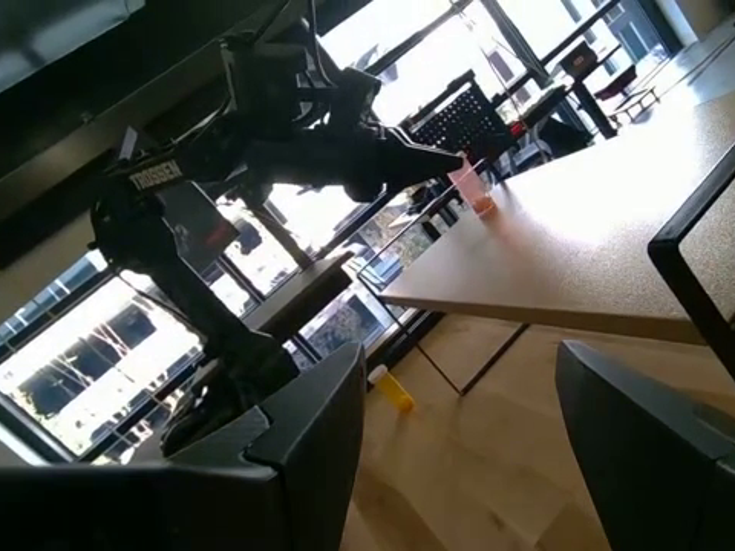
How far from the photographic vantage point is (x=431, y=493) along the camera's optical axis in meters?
0.44

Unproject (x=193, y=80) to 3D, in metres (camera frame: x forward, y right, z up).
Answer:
(3.176, -1.058, 1.201)

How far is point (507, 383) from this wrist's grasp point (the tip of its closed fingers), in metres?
0.42

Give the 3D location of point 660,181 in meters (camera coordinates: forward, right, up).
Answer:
(0.254, 0.160, 0.051)

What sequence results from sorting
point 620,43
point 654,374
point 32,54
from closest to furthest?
point 654,374 < point 32,54 < point 620,43

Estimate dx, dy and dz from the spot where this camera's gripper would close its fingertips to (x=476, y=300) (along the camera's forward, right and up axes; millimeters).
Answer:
(195, 45, 3)

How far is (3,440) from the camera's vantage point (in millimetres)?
2976

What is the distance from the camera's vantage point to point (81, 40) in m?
2.82

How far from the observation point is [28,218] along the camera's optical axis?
118.50 inches

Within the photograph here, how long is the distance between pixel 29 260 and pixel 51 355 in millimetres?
581

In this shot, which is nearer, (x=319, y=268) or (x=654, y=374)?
(x=654, y=374)

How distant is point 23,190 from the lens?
299.6 centimetres

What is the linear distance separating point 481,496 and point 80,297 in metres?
3.32

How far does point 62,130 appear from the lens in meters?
3.03

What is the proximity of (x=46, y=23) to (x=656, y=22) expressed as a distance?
437.3 centimetres

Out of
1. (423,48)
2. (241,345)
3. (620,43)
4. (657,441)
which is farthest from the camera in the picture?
(620,43)

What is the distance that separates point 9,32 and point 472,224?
9.816 ft

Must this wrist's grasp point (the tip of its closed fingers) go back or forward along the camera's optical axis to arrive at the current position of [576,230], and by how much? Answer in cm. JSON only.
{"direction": "forward", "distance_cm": 17.4}

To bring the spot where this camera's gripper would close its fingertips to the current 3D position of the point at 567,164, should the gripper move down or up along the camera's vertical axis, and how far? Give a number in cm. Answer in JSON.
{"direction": "up", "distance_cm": 11.5}

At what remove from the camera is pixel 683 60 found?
154.46 inches

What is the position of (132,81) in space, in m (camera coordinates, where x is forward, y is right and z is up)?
(3.104, -1.386, 1.152)

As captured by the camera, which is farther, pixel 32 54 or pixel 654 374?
pixel 32 54

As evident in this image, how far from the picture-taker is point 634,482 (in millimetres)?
72

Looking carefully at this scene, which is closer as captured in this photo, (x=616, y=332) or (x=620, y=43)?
(x=616, y=332)

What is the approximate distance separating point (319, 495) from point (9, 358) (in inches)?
145.34

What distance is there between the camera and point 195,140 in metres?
0.56

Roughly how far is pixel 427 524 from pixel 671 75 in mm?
4611
